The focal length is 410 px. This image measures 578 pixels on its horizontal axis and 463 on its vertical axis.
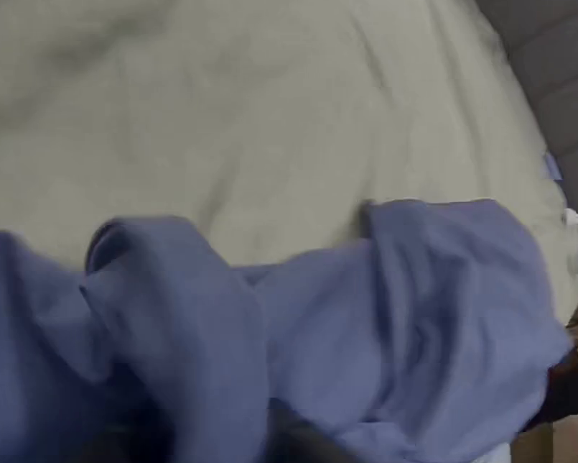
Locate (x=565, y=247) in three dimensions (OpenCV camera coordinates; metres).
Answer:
(0.477, 0.028, 0.606)

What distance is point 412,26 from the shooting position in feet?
1.280

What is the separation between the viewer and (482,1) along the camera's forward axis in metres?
1.007

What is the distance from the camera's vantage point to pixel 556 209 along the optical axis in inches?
25.62

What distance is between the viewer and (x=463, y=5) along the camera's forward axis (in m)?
0.713

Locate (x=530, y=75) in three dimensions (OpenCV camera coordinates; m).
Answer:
(0.666, -0.409, 0.943)

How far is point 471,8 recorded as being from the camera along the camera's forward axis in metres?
0.789

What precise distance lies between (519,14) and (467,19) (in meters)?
0.464

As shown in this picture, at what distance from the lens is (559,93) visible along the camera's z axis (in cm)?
89.4

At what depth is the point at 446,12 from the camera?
0.555 metres

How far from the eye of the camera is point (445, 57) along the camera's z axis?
430 millimetres

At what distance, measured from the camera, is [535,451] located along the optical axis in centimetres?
139.2

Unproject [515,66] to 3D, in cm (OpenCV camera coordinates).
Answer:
(63.7, -44.0, 96.9)
